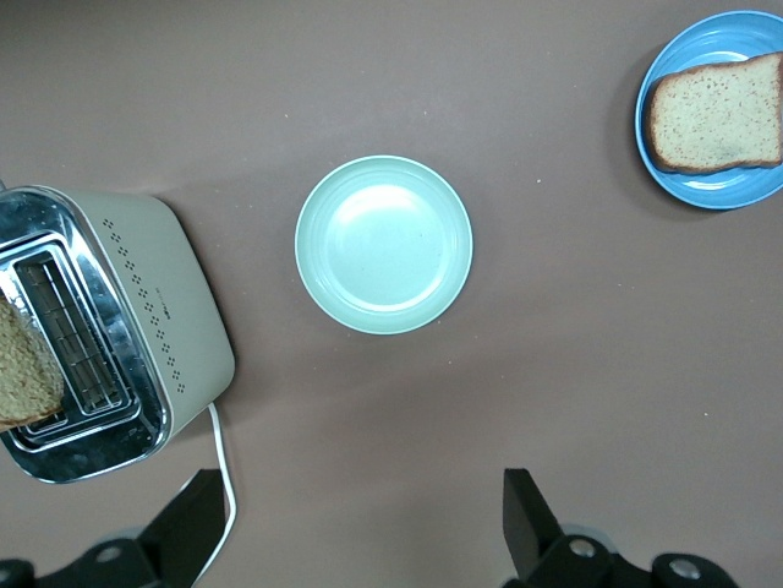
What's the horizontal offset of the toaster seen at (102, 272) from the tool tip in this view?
Left by 9.0 in

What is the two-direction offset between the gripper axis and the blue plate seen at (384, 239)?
Left by 0.1 in / up by 3.8 in

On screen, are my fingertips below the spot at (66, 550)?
No

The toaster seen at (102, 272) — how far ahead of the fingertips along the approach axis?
8.8 in

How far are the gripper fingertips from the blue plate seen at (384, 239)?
15.9 in

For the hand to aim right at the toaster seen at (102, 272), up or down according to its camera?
Up

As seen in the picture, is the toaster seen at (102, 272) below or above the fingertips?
Above

